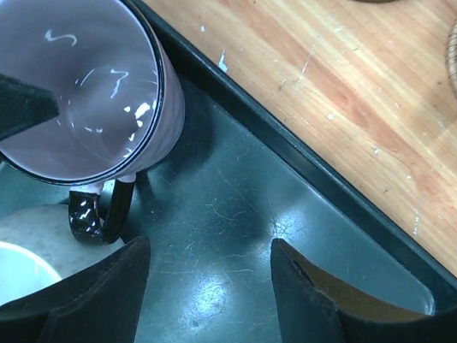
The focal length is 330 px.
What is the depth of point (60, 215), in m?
0.184
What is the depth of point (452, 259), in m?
0.236
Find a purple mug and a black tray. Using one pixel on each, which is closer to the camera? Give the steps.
Purple mug: at (93, 51), depth ≈ 18.6 cm
Black tray: at (240, 184), depth ≈ 23.3 cm
Compare the depths: 18.6 < 23.3
Closer: purple mug
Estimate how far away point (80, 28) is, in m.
0.168
